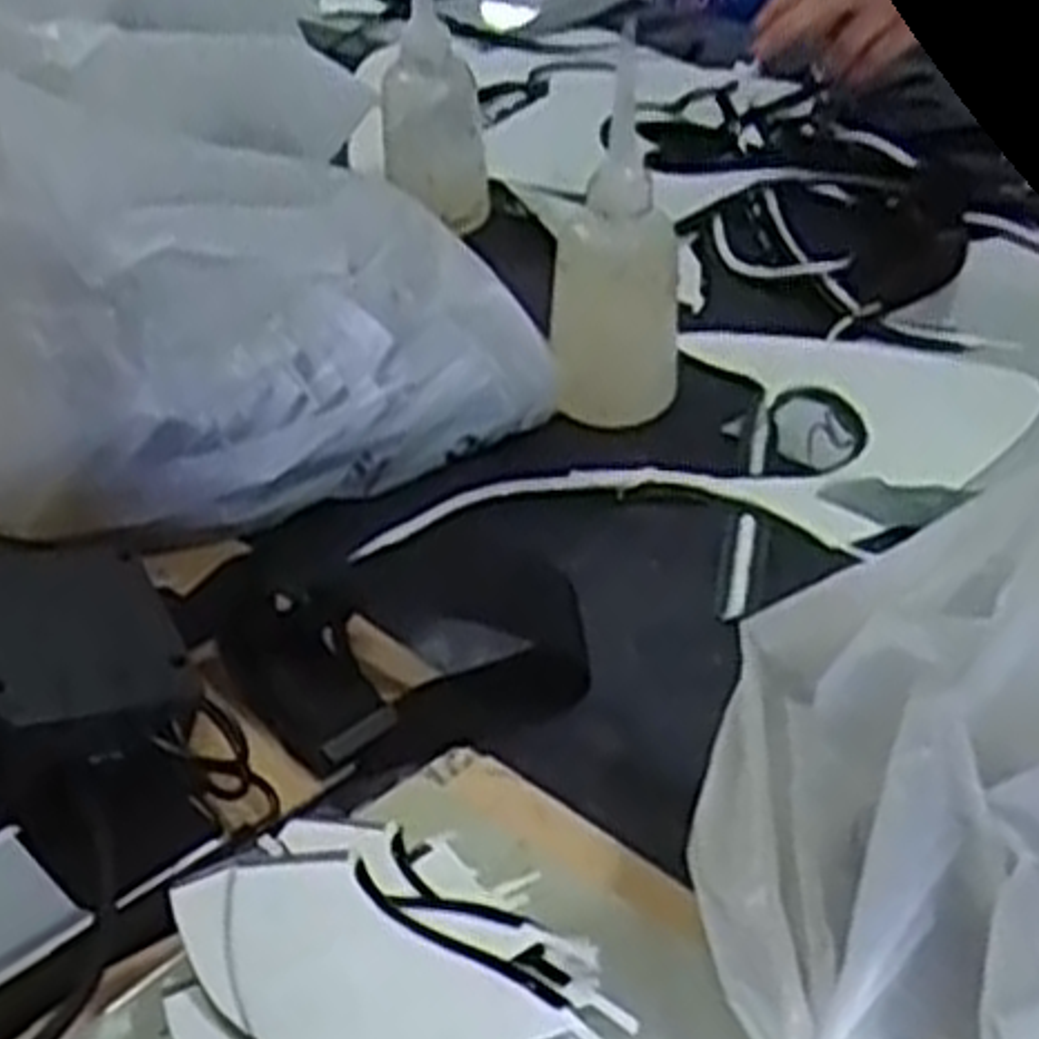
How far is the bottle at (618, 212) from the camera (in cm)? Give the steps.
Opposite edges: (628, 24), (628, 430)
Real size ≈ 19.4 cm
Apparent size = 430 − 24 = 406 px
Focal length ≈ 1460 px
Distance from the camera = focal length × real size ÷ apparent size = 1460 × 19.4 ÷ 406 = 69.8 cm
